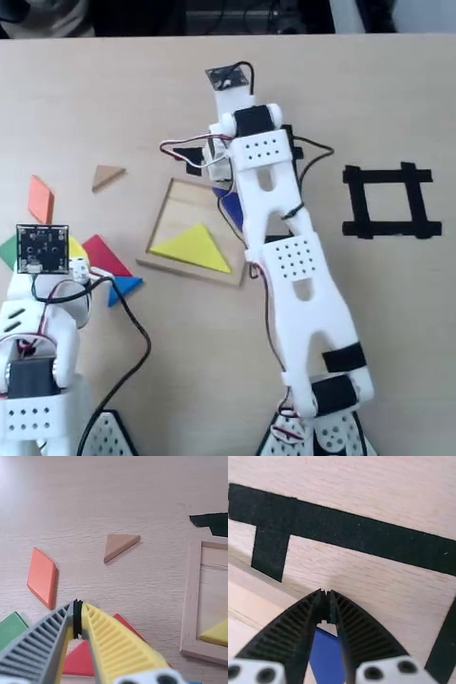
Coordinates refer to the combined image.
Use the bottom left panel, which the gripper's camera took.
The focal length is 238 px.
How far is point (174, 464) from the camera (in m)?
0.320
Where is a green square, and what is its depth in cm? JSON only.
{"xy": [4, 634], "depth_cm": 20.1}
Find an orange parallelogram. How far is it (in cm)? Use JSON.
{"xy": [42, 577], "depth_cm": 22.9}
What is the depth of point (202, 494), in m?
0.280
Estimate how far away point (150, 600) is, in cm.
21.2
